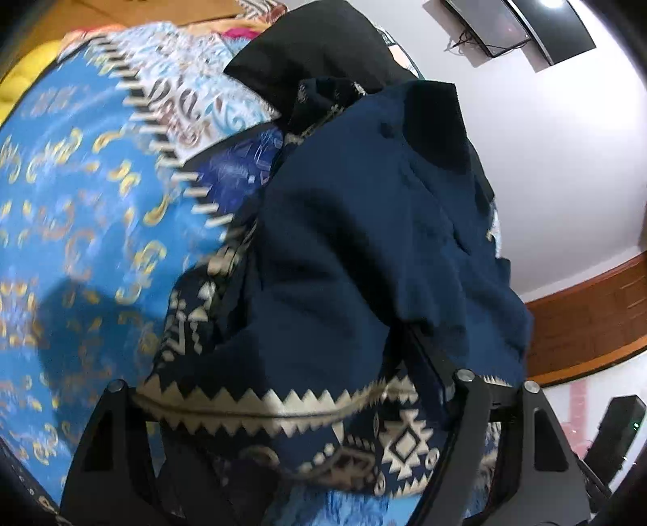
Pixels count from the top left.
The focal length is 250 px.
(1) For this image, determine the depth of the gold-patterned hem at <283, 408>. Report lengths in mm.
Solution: ~59 millimeters
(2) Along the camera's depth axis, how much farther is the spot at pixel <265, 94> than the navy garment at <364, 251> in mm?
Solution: ~71 millimeters
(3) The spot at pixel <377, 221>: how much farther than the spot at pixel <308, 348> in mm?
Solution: ~25 millimeters
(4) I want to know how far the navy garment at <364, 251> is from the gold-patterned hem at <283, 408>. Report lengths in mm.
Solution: ~63 millimeters
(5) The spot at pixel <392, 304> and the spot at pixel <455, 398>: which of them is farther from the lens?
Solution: The spot at pixel <392, 304>
